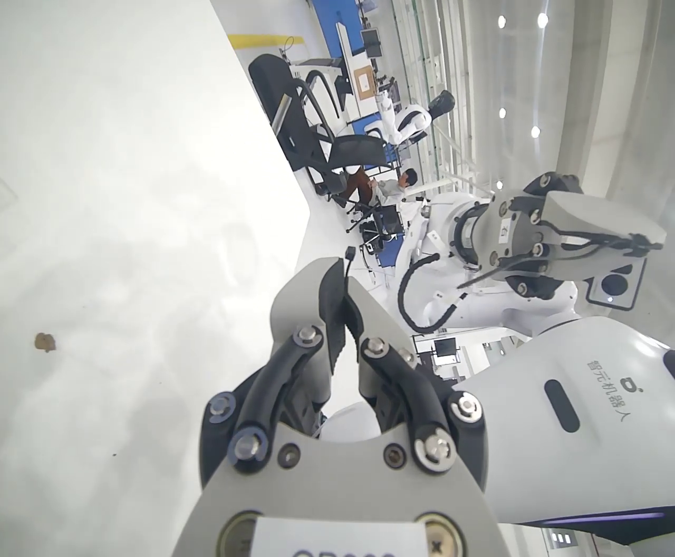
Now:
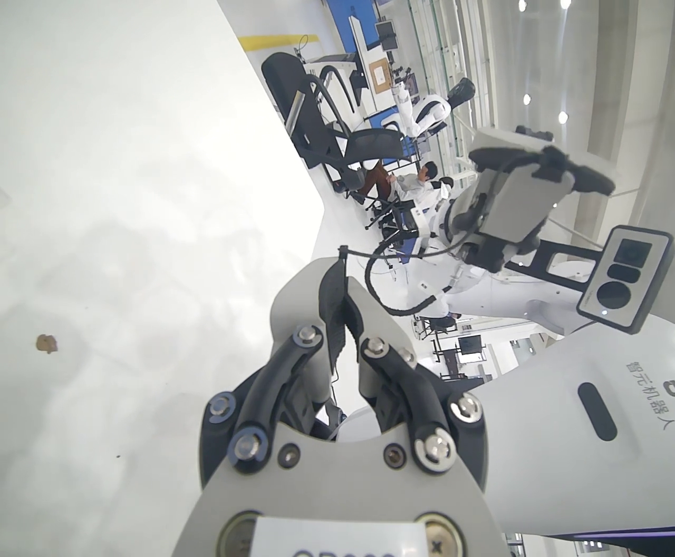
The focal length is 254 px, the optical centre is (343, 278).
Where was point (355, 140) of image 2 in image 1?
[338, 145]
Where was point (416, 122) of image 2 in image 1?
[398, 130]
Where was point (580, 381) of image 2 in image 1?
[546, 378]
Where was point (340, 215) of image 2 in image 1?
[322, 218]
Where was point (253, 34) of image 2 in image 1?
[240, 33]
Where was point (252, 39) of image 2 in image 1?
[239, 38]
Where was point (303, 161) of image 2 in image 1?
[289, 163]
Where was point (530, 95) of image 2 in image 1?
[506, 109]
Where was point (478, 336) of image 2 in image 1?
[452, 339]
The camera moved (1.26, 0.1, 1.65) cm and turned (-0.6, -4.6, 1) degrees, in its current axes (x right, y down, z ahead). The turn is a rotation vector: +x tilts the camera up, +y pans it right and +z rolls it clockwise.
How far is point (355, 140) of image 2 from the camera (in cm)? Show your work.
In image 1: (338, 145)
Lens distortion: small
With the camera's turn undone = (338, 145) rotated by (0.6, 4.6, -1) degrees = (356, 141)
Disparity in x = 356 − 355 = 1 px, too small to triangulate
Estimated depth ≈ 122.2 cm
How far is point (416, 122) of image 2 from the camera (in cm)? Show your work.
In image 1: (398, 130)
Lens distortion: small
With the camera's turn undone = (398, 130) rotated by (0.6, 4.6, -1) degrees = (417, 122)
Disparity in x = 417 − 416 = 1 px, too small to triangulate
Estimated depth ≈ 218.5 cm
